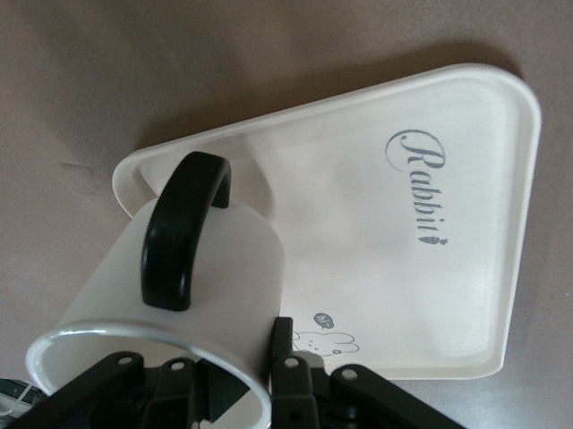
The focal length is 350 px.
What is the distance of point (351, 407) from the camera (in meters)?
0.105

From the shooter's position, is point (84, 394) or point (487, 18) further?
point (487, 18)

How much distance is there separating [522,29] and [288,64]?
3.63 inches

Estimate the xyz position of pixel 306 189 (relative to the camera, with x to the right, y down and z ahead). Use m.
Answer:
(0.010, -0.016, 0.198)

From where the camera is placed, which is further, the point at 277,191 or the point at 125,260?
the point at 277,191

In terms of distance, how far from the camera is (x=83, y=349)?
158 millimetres

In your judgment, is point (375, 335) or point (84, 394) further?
point (375, 335)

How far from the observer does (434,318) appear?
0.279m

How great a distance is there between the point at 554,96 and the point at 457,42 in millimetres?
51

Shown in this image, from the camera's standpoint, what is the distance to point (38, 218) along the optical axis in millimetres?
252

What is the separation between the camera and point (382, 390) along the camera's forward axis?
10.3 centimetres

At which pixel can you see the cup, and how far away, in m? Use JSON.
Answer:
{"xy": [215, 269], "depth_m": 0.134}

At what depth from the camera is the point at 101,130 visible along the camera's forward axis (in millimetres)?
190

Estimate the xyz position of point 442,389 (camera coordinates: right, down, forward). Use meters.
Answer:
(0.172, 0.192, 0.385)

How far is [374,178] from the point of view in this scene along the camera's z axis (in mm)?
187

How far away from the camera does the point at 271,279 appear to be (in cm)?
15.5

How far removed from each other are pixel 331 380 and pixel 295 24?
13.5 cm

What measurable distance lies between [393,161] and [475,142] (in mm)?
38

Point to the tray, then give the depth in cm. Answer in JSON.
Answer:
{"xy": [403, 296], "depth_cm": 26.3}
